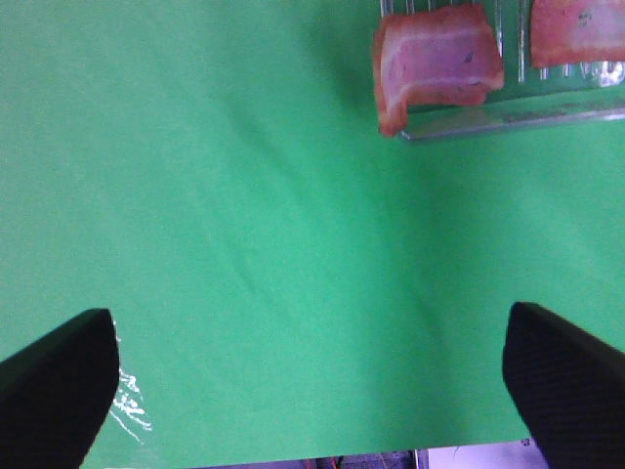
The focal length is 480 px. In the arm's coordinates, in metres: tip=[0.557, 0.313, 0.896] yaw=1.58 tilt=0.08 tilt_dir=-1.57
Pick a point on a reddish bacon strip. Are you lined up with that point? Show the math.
Reddish bacon strip: pixel (435, 58)
Spot straight below the gripper: (329, 167)
Offset right in the picture ≈ 0.052 m
Offset up in the picture ≈ 0.061 m
Picture right, in the arm's axes = (cos(yaw), sin(yaw)) = (cos(1.58), sin(1.58)) = (-0.009, 1.000)
Picture up, in the arm's axes = (-sin(yaw), cos(yaw)) = (-1.000, -0.009)
Move = offset right × picture right + offset up × picture up = 0.052 × (-0.009, 1.000) + 0.061 × (-1.000, -0.009) = (-0.061, 0.051) m
Goal = tip + move = (0.557, 0.313) + (-0.061, 0.051) = (0.496, 0.364) m
Length of the move = √((-0.061)² + 0.051²) = 0.080 m
Lined up (within 0.02 m)? 0.080 ≥ 0.02, so no
